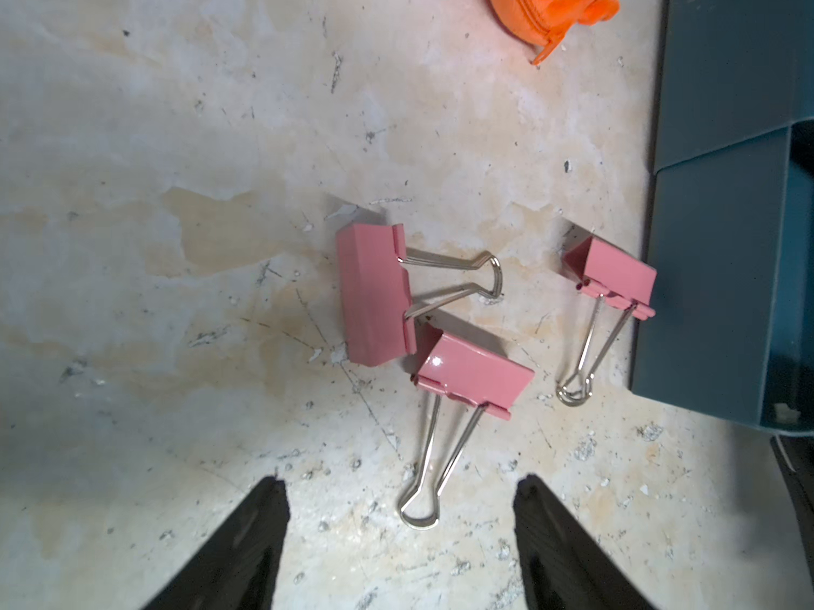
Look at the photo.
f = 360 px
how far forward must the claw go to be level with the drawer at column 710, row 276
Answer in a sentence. The approach depth from the fingertips to the drawer at column 710, row 276 is about 0.105m.
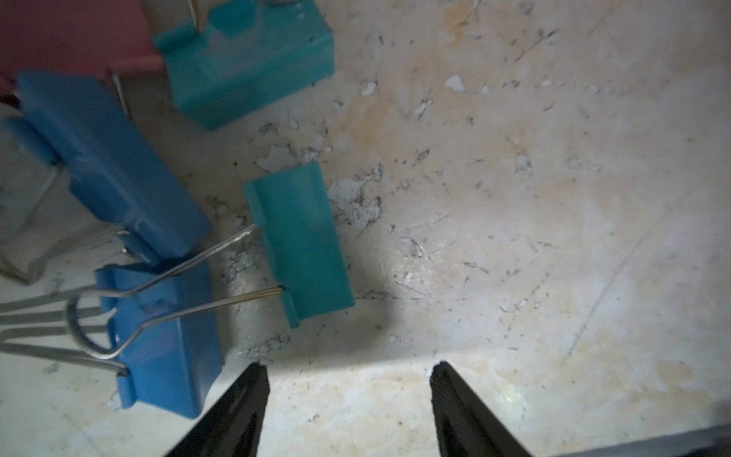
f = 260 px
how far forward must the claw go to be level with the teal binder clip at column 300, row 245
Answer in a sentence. The approach depth from the fingertips to the teal binder clip at column 300, row 245 is about 0.020m.
